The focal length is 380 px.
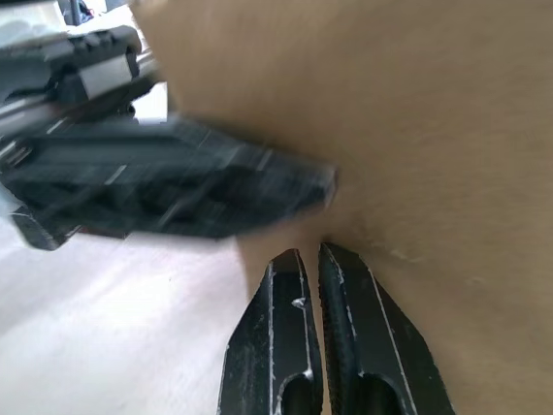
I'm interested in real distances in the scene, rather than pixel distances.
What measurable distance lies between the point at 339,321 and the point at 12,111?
92mm

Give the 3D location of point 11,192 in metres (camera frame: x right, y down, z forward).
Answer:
(-0.064, -0.004, 0.091)

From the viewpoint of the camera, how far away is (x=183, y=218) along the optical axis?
8.2 cm

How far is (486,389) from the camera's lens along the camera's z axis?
8.7 cm

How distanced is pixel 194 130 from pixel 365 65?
36 mm

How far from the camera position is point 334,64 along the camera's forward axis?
7.3cm

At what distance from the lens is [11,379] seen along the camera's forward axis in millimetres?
176

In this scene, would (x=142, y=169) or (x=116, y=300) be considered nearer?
(x=142, y=169)

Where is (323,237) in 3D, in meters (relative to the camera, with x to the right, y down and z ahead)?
(0.011, 0.007, 0.093)

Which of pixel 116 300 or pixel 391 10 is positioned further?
pixel 116 300

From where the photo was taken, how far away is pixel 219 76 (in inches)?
3.43

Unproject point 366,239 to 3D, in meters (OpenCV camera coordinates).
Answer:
(0.020, 0.007, 0.086)

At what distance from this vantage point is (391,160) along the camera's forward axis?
0.258ft

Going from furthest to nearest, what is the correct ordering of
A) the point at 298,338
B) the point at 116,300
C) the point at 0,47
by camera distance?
1. the point at 116,300
2. the point at 0,47
3. the point at 298,338

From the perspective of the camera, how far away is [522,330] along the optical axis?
7.8 cm

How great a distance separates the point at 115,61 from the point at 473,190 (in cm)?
9.9

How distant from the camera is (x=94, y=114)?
107 millimetres

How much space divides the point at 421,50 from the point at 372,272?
47mm

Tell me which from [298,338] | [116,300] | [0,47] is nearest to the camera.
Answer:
[298,338]

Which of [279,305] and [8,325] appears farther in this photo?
[8,325]

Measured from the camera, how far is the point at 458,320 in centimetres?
8.3

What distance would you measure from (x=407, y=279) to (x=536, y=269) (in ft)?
0.080

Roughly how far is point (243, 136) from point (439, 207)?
4.7 centimetres
